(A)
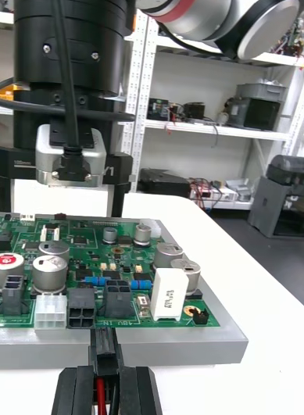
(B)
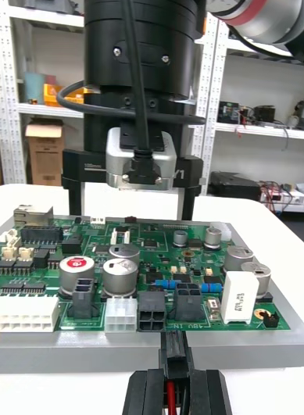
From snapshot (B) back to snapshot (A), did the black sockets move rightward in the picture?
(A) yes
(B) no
B
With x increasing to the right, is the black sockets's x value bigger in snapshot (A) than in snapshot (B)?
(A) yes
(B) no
B
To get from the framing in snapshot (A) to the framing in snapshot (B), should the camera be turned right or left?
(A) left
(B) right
A
